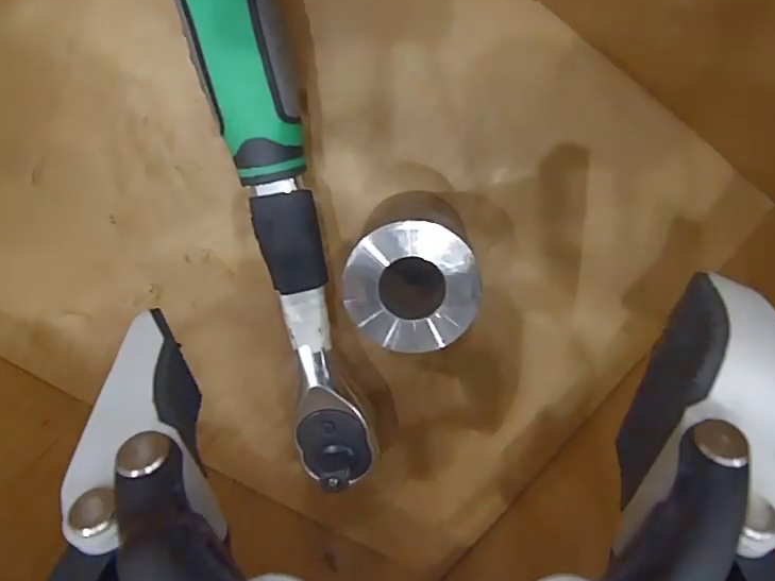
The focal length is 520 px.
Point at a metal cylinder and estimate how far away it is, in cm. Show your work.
Location: (413, 279)
Opposite edges: (358, 242), (478, 310)
Size in the image = sqrt((478 - 358)^2 + (310 - 242)^2) = 138 px
True size ≈ 3.9 cm
Depth = focal length * true size / size in the image = 520 * 3.9 / 138 = 14.7 cm
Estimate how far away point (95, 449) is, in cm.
8.7
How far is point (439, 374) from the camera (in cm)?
20.5
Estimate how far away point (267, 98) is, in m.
0.150
